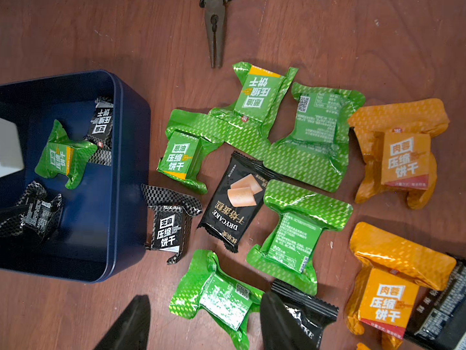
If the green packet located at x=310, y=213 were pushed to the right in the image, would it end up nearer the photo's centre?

no

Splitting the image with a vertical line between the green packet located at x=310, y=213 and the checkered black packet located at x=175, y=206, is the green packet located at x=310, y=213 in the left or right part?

right

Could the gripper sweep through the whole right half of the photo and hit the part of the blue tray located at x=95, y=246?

no

